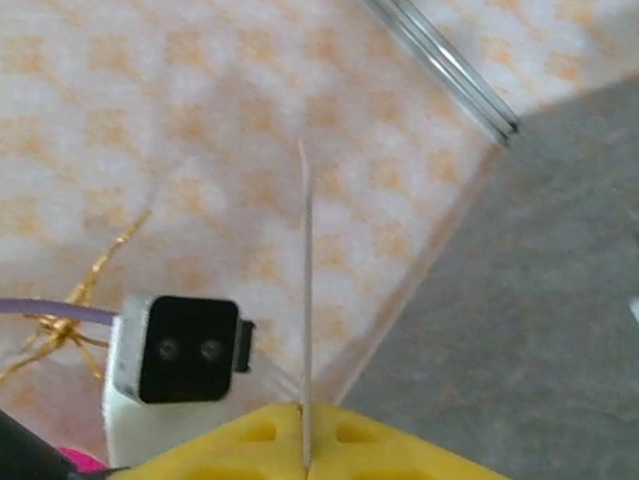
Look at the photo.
How far would I have to move to get from the surface at (472, 372) to the surface at (105, 51) in a straight line?
(a) 547 mm
(b) 344 mm
a
Is the camera more than 300 mm away from the surface at (472, 372)?
(a) No
(b) Yes
b
need distance the surface at (314, 158) to the surface at (604, 53)
(a) 377 mm
(b) 230 mm
a
which is nearer, the surface at (324, 120) or the surface at (401, 426)
(a) the surface at (401, 426)
(b) the surface at (324, 120)
a
Give me the depth of the surface at (105, 51).
(a) 451 mm
(b) 1120 mm
(c) 286 mm
(d) 710 mm
d
Find the depth of the surface at (495, 253).
(a) 657 mm
(b) 983 mm
a
If you stretched a string from the surface at (401, 426) straight to the surface at (495, 253), how long would it be?
(a) 98 mm
(b) 213 mm
b
